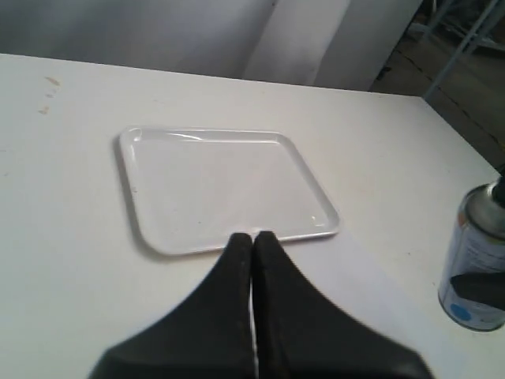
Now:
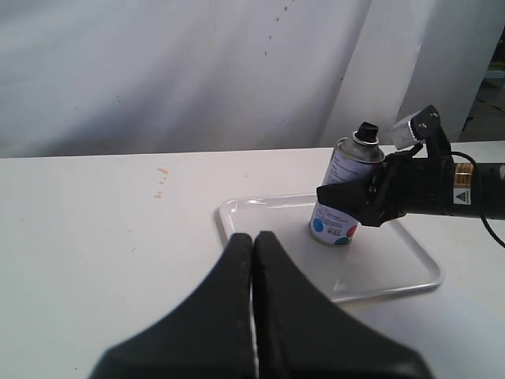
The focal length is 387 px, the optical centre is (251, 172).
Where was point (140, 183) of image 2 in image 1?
[21, 93]
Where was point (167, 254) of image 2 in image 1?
[50, 185]
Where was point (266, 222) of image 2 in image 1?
[175, 157]
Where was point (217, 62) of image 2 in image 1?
out of view
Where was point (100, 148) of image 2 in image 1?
out of view
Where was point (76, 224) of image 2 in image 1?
out of view
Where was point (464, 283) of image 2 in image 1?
[358, 232]
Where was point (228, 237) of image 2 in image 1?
[127, 170]
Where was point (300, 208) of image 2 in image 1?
[215, 145]
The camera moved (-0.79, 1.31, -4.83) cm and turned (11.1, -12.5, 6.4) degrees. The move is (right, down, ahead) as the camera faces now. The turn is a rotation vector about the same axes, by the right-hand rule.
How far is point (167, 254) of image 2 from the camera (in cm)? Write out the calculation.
Same point in image 1: (50, 185)
Lens distortion: small
Without the rotation = (50, 185) rotated by (-11.1, 12.5, -6.4) degrees = (150, 274)
Parallax in y = 274 - 254 = 20 px
Pixels from centre = 274 - 172 = 102 px
Depth = (focal length * move down - pixels from centre * move ahead) / parallax = (387 * 1.31 - 102 * (-4.83)) / 20 = (506.97 - (-492.66)) / 20 = 999.63 / 20 = 50.0 cm
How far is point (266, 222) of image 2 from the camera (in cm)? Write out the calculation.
Same point in image 1: (175, 157)
Lens distortion: small
Without the rotation = (175, 157) rotated by (-11.1, 12.5, -6.4) degrees = (263, 236)
Parallax in y = 236 - 222 = 14 px
Pixels from centre = 236 - 172 = 64 px
Depth = (focal length * move down - pixels from centre * move ahead) / parallax = (387 * 1.31 - 64 * (-4.83)) / 14 = (506.97 - (-309.12)) / 14 = 816.09 / 14 = 58.3 cm
